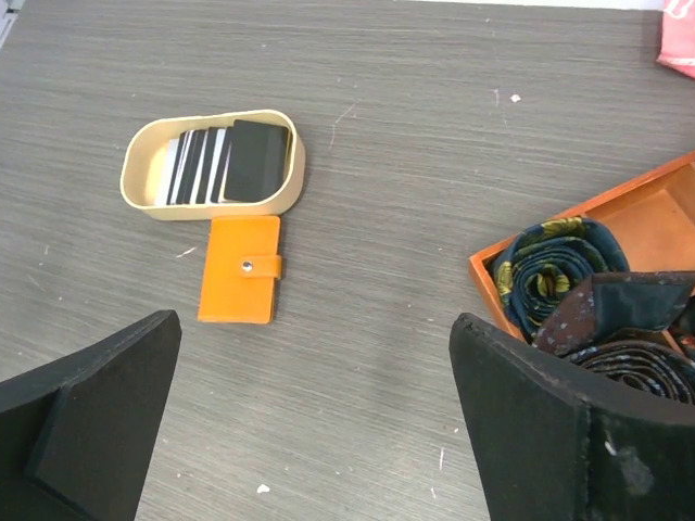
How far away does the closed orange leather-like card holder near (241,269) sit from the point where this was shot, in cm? about 44 centimeters
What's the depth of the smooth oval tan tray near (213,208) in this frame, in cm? about 44 centimeters
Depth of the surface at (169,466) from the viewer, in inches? about 16 inches
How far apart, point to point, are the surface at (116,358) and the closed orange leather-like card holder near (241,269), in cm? about 34 centimeters
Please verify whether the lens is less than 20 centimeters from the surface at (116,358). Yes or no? yes
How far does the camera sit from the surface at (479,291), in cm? about 40 centimeters
